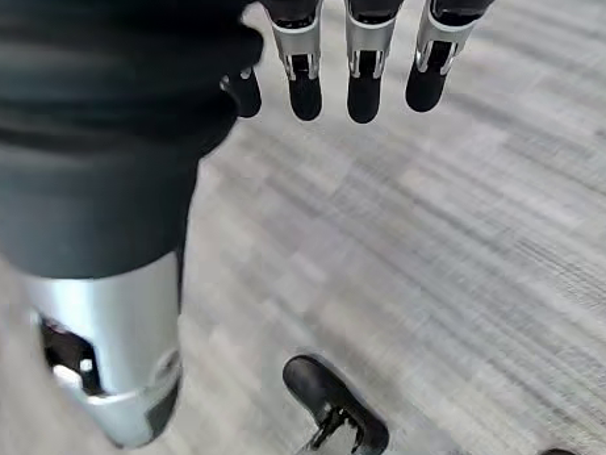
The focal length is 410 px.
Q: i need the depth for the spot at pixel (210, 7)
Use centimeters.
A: Its depth is about 6.0 centimeters.
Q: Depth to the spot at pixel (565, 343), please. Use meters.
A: Its depth is about 0.530 meters.
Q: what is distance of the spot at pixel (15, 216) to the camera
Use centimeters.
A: Roughly 6.2 centimeters.
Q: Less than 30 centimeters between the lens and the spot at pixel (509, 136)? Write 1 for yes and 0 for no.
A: 0
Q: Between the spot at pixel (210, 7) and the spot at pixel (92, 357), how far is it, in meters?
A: I get 0.061 meters.
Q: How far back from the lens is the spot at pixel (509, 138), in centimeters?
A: The camera is 60.5 centimeters from the spot at pixel (509, 138).
